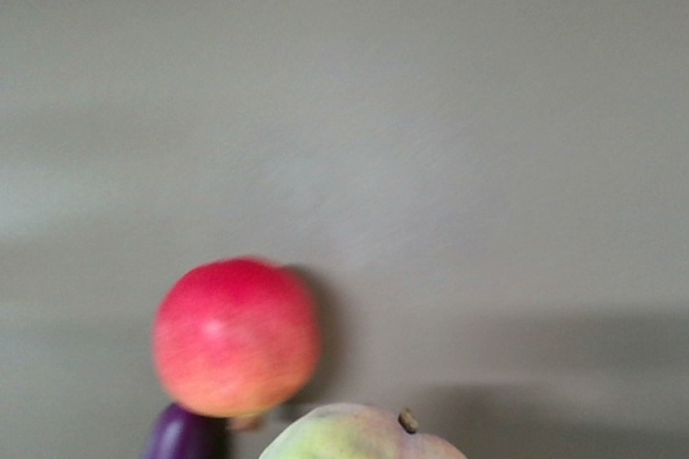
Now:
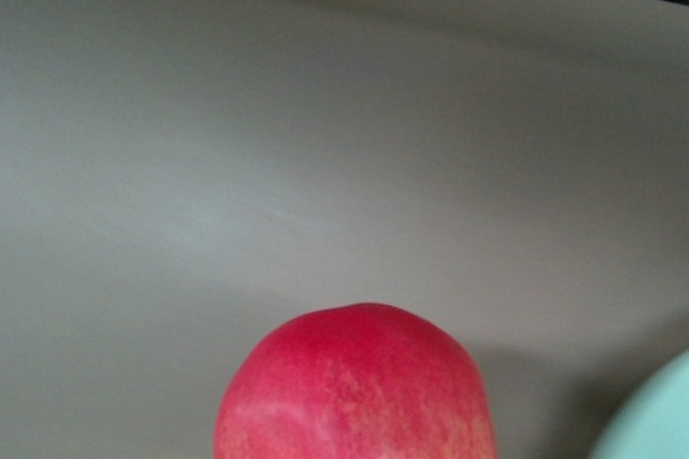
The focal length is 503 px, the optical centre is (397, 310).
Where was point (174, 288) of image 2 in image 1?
[682, 35]
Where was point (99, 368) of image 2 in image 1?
[611, 154]
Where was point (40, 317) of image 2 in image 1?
[530, 120]
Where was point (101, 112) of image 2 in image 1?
out of view
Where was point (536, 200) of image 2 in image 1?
out of view
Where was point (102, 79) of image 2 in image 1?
out of view
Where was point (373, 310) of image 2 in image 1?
moved
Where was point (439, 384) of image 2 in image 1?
moved
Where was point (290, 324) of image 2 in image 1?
moved
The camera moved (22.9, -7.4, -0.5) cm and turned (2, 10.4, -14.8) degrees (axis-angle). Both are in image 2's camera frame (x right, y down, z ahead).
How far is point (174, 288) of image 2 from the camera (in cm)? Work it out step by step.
Match in image 1: (682, 35)
Lens distortion: small
Without the rotation = (682, 35) rotated by (-2, -10.4, 14.8) degrees = (620, 142)
Parallax in x = 620 - 174 = 446 px
Pixels from centre = 620 - 397 = 223 px
Depth = (focal length · move right - pixels from centre · move ahead) / parallax = (503 · 22.9 - 223 · (-0.5)) / 446 = (11518.7 - (-111.5)) / 446 = 11630.2 / 446 = 26.1 cm
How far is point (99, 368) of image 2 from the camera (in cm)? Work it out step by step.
Match in image 1: (611, 154)
Lens distortion: small
Without the rotation = (611, 154) rotated by (-2, -10.4, 14.8) degrees = (537, 226)
Parallax in x = 537 - 99 = 438 px
Pixels from centre = 537 - 397 = 140 px
Depth = (focal length · move right - pixels from centre · move ahead) / parallax = (503 · 22.9 - 140 · (-0.5)) / 438 = (11518.7 - (-70)) / 438 = 11588.7 / 438 = 26.5 cm
